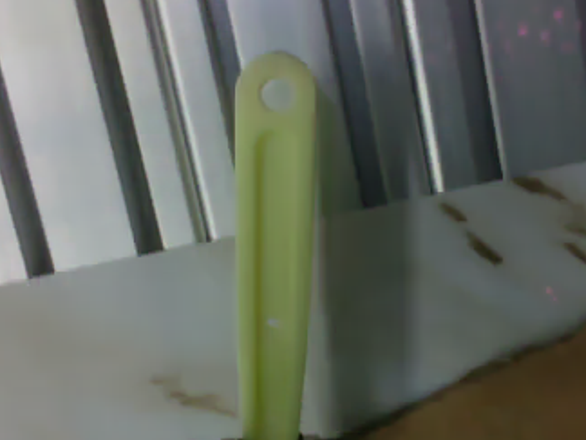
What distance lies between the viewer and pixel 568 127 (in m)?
0.27

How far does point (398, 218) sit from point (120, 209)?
9.6 centimetres

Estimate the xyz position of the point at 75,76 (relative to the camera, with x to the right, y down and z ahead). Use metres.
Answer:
(-0.073, -0.048, 0.276)

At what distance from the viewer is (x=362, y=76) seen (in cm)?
27.2

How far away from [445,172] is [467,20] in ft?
0.16

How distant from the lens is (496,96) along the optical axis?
0.27 m

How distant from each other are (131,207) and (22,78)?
0.06 metres

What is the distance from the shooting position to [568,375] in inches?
10.98

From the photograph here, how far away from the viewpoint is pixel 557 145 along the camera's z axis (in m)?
0.27

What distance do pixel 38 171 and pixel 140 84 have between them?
0.05m

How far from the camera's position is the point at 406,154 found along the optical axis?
0.903 feet

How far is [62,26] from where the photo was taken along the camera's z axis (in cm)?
27.3

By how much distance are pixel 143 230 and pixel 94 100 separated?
0.05 m

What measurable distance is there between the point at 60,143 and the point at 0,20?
4.5 cm

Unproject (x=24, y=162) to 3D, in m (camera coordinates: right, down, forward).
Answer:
(-0.092, -0.020, 0.280)

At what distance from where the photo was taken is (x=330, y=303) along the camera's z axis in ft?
0.93

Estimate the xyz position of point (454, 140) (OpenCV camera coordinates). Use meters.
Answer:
(0.054, -0.027, 0.274)

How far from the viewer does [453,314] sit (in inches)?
11.08
